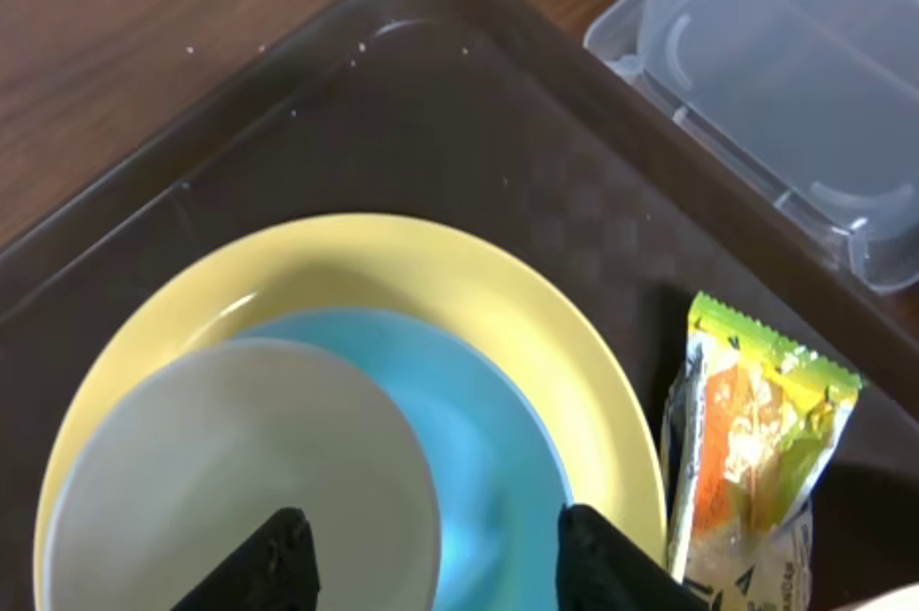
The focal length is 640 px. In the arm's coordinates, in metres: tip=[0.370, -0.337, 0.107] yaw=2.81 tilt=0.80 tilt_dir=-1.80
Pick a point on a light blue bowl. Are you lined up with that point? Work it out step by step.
Light blue bowl: pixel (497, 474)
Going straight down, the gripper lands at: (434, 541)
Offset right in the image ≈ 0.013 m
Offset up in the image ≈ 0.017 m
Image right, in the arm's axes = (cos(yaw), sin(yaw)) = (cos(2.81), sin(2.81)) = (-0.946, 0.326)
Image up, in the arm's axes = (-sin(yaw), cos(yaw)) = (-0.326, -0.946)
Move = offset right × image right + offset up × image up = 0.013 × (-0.946, 0.326) + 0.017 × (-0.326, -0.946) = (-0.018, -0.012) m
New position = tip + move = (0.370, -0.337) + (-0.018, -0.012) = (0.352, -0.349) m
Distance to move = √((-0.018)² + (-0.012)²) = 0.022 m
Lined up (within 0.02 m)? 0.022 ≥ 0.02, so no
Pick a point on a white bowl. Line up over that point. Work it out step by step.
White bowl: pixel (257, 430)
Going straight down, the gripper lands at: (434, 541)
Offset right in the image ≈ -0.037 m
Offset up in the image ≈ 0.021 m
Image right, in the arm's axes = (cos(yaw), sin(yaw)) = (cos(2.81), sin(2.81)) = (-0.946, 0.326)
Image up, in the arm's axes = (-sin(yaw), cos(yaw)) = (-0.326, -0.946)
Move = offset right × image right + offset up × image up = -0.037 × (-0.946, 0.326) + 0.021 × (-0.326, -0.946) = (0.028, -0.032) m
New position = tip + move = (0.370, -0.337) + (0.028, -0.032) = (0.398, -0.369) m
Distance to move = √(0.028² + (-0.032)²) = 0.043 m
Lined up before moving (within 0.02 m)? 0.043 ≥ 0.02, so no
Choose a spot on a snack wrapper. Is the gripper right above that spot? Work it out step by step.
Snack wrapper: pixel (762, 401)
Going straight down, the gripper lands at: (434, 541)
Offset right in the image ≈ 0.090 m
Offset up in the image ≈ 0.039 m
Image right, in the arm's axes = (cos(yaw), sin(yaw)) = (cos(2.81), sin(2.81)) = (-0.946, 0.326)
Image up, in the arm's axes = (-sin(yaw), cos(yaw)) = (-0.326, -0.946)
Move = offset right × image right + offset up × image up = 0.090 × (-0.946, 0.326) + 0.039 × (-0.326, -0.946) = (-0.098, -0.008) m
New position = tip + move = (0.370, -0.337) + (-0.098, -0.008) = (0.272, -0.345) m
Distance to move = √((-0.098)² + (-0.008)²) = 0.098 m
Lined up (within 0.02 m)? 0.098 ≥ 0.02, so no
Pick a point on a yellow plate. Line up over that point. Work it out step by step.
Yellow plate: pixel (393, 263)
Going straight down, the gripper lands at: (434, 541)
Offset right in the image ≈ -0.020 m
Offset up in the image ≈ 0.087 m
Image right, in the arm's axes = (cos(yaw), sin(yaw)) = (cos(2.81), sin(2.81)) = (-0.946, 0.326)
Image up, in the arm's axes = (-sin(yaw), cos(yaw)) = (-0.326, -0.946)
Move = offset right × image right + offset up × image up = -0.020 × (-0.946, 0.326) + 0.087 × (-0.326, -0.946) = (-0.009, -0.089) m
New position = tip + move = (0.370, -0.337) + (-0.009, -0.089) = (0.361, -0.426) m
Distance to move = √((-0.009)² + (-0.089)²) = 0.089 m
Lined up before moving (within 0.02 m)? 0.089 ≥ 0.02, so no
